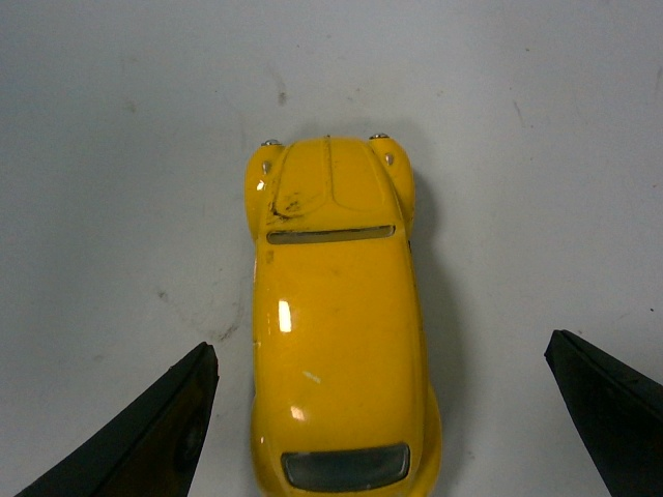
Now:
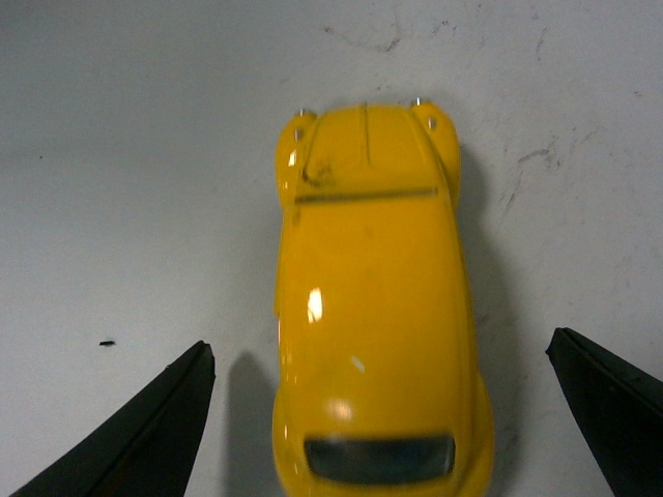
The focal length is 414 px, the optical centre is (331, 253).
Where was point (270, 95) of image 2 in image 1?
[78, 380]
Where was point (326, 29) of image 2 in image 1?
[164, 291]
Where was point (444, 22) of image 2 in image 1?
hidden
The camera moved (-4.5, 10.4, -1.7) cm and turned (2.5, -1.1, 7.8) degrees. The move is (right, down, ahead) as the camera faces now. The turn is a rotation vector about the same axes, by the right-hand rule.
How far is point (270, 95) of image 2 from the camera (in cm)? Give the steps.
Match in image 1: (78, 380)
Lens distortion: small
Without the rotation = (78, 380) rotated by (-2.5, 1.1, -7.8) degrees = (106, 431)
Disparity in y = 431 - 95 = 336 px
Pixels from centre = 431 - 253 = 178 px
Depth = (focal length * move down - pixels from centre * move ahead) / disparity = (414 * 10.4 - 178 * (-1.7)) / 336 = (4305.6 - (-302.6)) / 336 = 4608.2 / 336 = 13.7 cm
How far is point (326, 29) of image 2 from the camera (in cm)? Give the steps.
Match in image 1: (164, 291)
Lens distortion: small
Without the rotation = (164, 291) rotated by (-2.5, 1.1, -7.8) degrees = (180, 331)
Disparity in y = 331 - 29 = 302 px
Pixels from centre = 331 - 253 = 78 px
Depth = (focal length * move down - pixels from centre * move ahead) / disparity = (414 * 10.4 - 78 * (-1.7)) / 302 = (4305.6 - (-132.6)) / 302 = 4438.2 / 302 = 14.7 cm
